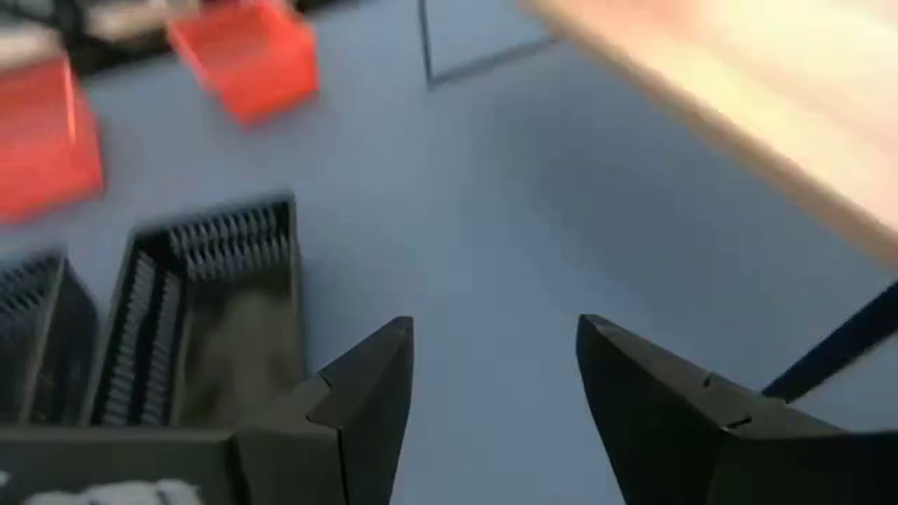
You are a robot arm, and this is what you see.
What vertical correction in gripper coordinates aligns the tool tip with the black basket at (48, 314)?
7.3 centimetres down
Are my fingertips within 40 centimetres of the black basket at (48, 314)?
yes
